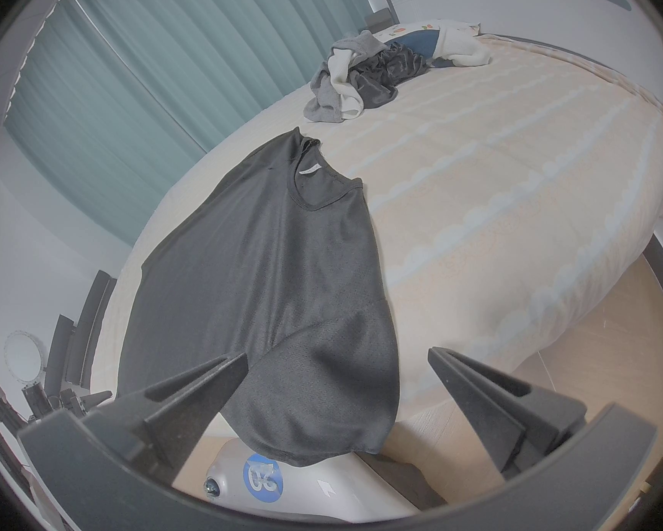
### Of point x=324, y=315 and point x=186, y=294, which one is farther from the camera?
point x=186, y=294

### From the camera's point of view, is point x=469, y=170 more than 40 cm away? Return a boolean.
false

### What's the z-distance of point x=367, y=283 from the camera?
14.3 cm

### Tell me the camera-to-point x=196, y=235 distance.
36.3 cm

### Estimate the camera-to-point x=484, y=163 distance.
14.8 cm

